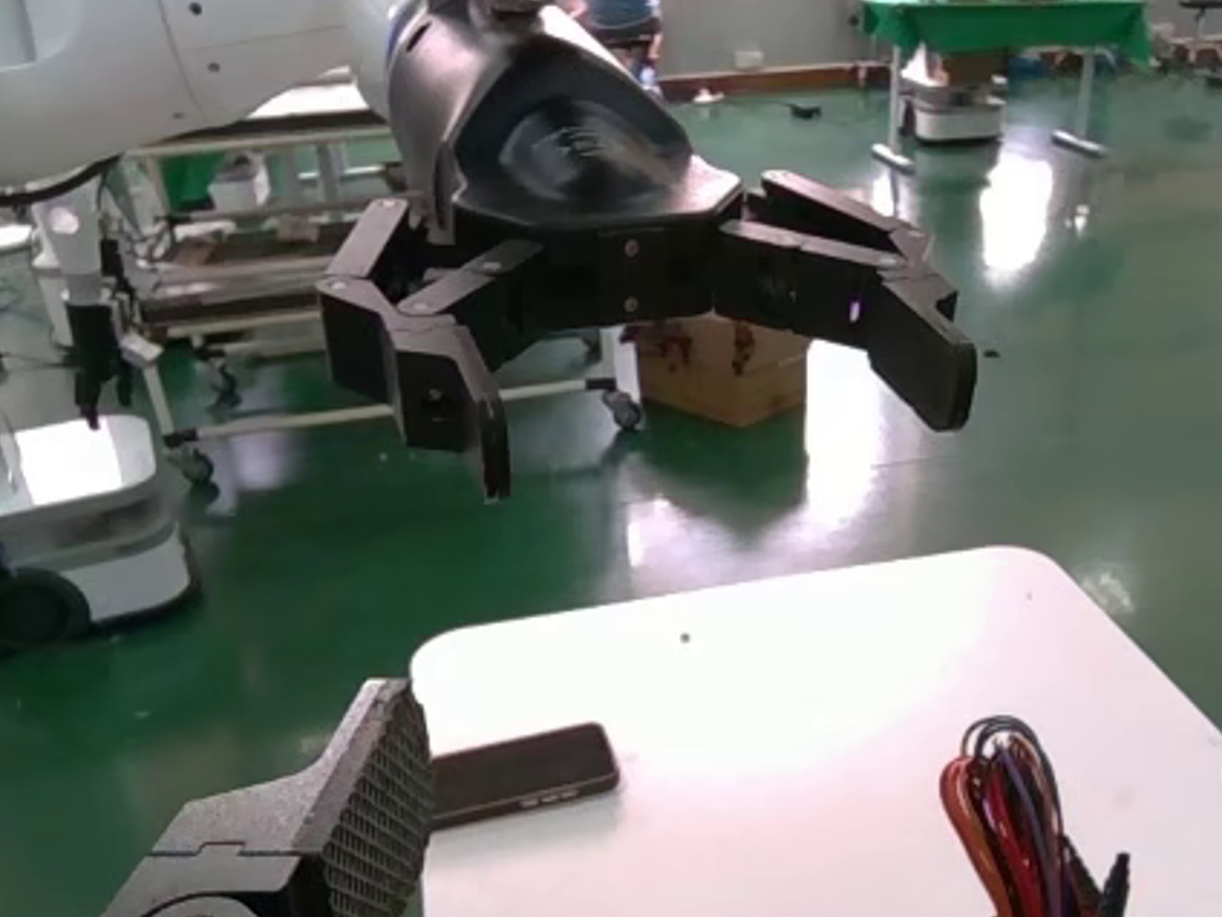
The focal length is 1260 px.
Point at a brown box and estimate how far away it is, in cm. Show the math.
Location: (719, 367)
Endpoints: (639, 350), (804, 390)
Apparent span = sqrt((804 - 639)^2 + (390 - 350)^2) = 170 px
True span ≈ 43.9 cm
Depth = focal length * true span / apparent span = 1260 * 43.9 / 170 = 325.4 cm
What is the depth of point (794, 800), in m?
0.89
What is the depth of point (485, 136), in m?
0.34
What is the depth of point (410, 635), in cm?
242.0
